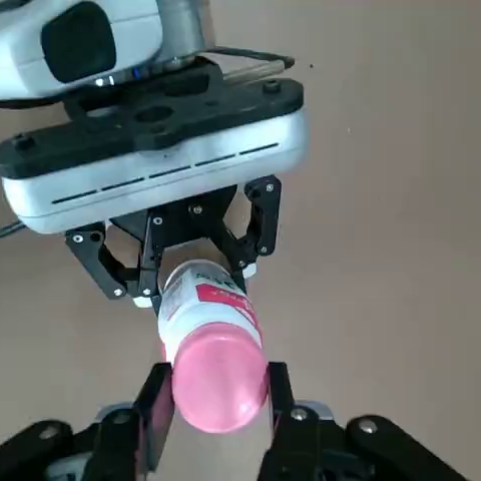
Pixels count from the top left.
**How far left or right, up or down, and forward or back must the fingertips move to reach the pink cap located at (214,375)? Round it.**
Left: 0.00 m, up: 0.01 m, back: 0.01 m.

